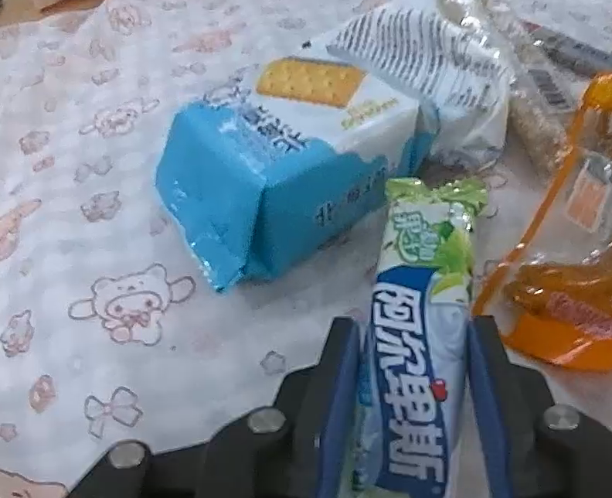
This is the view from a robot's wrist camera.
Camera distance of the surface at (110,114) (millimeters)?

About 249 mm

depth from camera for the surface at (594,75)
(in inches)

About 9.2 in

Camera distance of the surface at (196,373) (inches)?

About 5.7 in

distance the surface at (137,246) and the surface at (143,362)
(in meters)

About 0.052 m

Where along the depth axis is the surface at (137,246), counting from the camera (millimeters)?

About 181 mm

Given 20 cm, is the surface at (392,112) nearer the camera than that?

Yes

